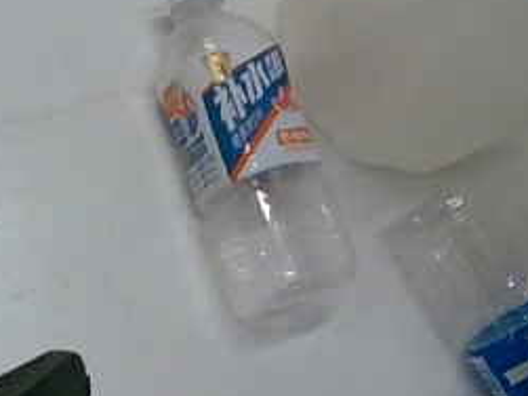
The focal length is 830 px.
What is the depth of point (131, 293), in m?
0.44
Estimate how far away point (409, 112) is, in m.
0.47
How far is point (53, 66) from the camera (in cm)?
45.2
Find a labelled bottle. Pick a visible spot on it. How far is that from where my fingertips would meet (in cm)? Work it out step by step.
Where the fingertips would meet: at (309, 373), depth ≈ 14.9 cm
Labelled bottle: at (278, 241), depth ≈ 43.7 cm
Ahead = object depth - fingertip depth = 43.7 - 14.9 = 28.8 cm
Right of the fingertips ≈ -2.7 cm
Down from the fingertips ≈ -3.7 cm
Distance = √(ahead² + right² + down²) = √(28.8² + (-2.7)² + (-3.7)²) = 29.2 cm
